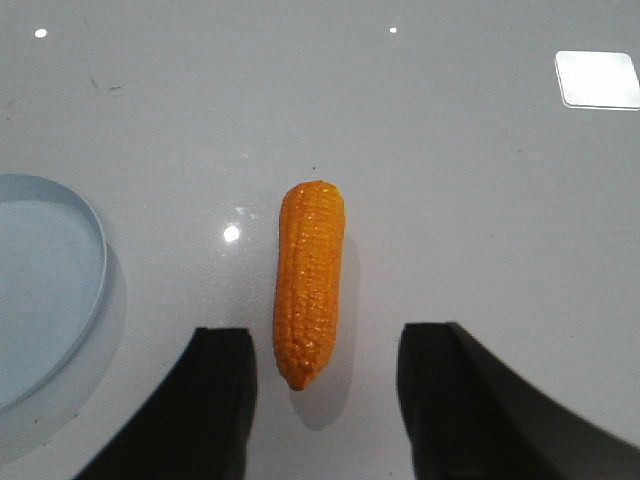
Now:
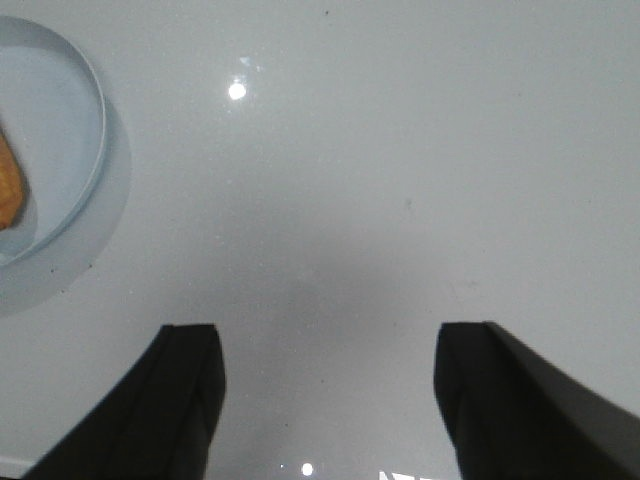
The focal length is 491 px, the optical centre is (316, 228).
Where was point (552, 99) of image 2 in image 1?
[524, 239]
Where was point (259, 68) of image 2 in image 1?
[253, 216]
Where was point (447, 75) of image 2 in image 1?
[425, 219]
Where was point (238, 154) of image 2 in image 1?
[231, 295]
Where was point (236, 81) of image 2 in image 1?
[231, 228]
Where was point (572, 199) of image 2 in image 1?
[557, 334]
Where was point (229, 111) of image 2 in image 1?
[223, 255]
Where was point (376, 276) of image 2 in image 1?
[370, 419]
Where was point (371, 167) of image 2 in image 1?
[360, 305]
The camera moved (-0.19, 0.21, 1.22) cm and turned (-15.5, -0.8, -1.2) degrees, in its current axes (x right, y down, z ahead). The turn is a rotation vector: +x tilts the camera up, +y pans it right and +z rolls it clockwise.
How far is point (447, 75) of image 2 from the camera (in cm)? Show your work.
Match in image 1: (425, 219)
Lens distortion: small
With the camera's turn undone = (425, 219) rotated by (15.5, 0.8, 1.2) degrees = (439, 84)
Disparity in y = 84 − 75 = 9 px, too small to triangulate
Depth ≈ 33.2 cm
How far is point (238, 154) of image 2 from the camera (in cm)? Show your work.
Match in image 1: (231, 295)
Lens distortion: small
With the camera's turn undone = (231, 295) rotated by (15.5, 0.8, 1.2) degrees = (238, 160)
Disparity in y = 160 − 154 = 6 px, too small to triangulate
Depth ≈ 32.3 cm
